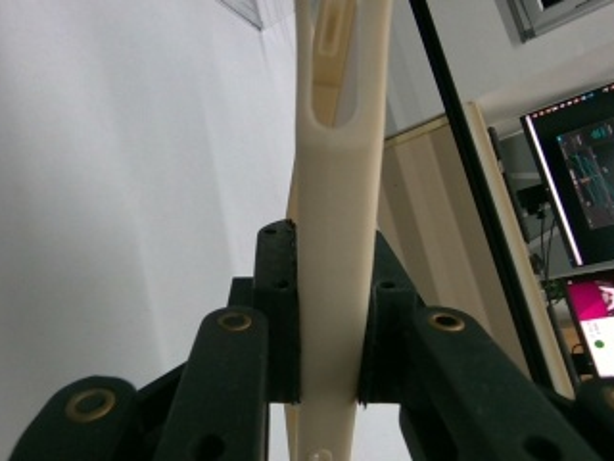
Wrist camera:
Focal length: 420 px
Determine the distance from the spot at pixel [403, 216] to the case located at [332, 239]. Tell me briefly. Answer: Straight line: 58.5 inches.
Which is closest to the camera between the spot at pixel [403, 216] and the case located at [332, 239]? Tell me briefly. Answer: The case located at [332, 239], it seems.
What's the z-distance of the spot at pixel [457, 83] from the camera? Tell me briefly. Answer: The depth is 54.1 inches.
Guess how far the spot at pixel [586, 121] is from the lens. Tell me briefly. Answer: Estimated at 62.7 inches.
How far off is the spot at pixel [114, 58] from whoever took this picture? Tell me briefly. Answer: It's roughly 8.0 inches from the lens.
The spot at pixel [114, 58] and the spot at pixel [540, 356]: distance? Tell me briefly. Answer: Just about 43.2 inches.
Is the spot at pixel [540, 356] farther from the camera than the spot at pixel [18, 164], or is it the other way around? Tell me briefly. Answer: That's the spot at pixel [540, 356].
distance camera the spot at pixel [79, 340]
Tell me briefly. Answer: 5.8 inches from the camera.
